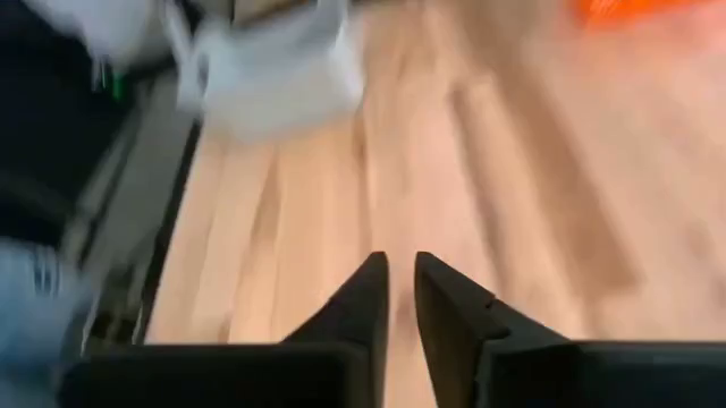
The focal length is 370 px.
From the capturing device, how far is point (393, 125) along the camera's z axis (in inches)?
14.68

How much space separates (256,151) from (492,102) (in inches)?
10.33

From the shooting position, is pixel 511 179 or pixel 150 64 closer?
pixel 511 179

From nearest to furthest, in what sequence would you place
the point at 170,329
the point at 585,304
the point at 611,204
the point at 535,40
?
the point at 585,304, the point at 611,204, the point at 170,329, the point at 535,40

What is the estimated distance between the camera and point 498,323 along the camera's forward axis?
0.063 m

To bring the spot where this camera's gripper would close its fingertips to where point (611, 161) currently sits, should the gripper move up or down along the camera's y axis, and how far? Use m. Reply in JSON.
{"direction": "up", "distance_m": 0.050}

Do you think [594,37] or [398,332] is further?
[594,37]

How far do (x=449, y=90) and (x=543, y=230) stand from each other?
17.7 centimetres

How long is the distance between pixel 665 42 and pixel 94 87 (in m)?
0.781

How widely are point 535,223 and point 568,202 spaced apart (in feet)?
0.096

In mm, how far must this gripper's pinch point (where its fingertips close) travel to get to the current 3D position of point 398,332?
170

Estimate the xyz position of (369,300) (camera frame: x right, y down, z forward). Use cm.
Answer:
(0.0, 1.9, 7.2)

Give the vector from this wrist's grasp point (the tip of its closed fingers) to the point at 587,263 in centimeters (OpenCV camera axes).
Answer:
(13.4, 2.1, 13.4)

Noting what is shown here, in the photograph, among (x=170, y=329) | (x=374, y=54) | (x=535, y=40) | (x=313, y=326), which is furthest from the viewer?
(x=374, y=54)

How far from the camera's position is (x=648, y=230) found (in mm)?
241

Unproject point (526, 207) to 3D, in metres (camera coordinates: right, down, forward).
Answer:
(0.119, 0.003, 0.278)

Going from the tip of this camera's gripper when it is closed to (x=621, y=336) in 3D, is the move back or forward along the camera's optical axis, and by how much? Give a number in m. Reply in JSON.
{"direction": "forward", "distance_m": 0.107}

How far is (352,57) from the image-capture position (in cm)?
37.7

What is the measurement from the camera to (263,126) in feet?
1.348

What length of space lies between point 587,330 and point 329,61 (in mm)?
299

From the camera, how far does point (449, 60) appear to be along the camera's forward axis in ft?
1.290

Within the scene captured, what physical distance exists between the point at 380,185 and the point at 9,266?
63.4 centimetres

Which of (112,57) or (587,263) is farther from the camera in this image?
(112,57)

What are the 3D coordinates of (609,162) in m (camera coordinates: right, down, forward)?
(0.180, -0.031, 0.274)

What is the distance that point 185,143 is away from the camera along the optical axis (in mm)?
489

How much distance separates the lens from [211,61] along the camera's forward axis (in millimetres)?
451

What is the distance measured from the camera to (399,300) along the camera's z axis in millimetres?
274
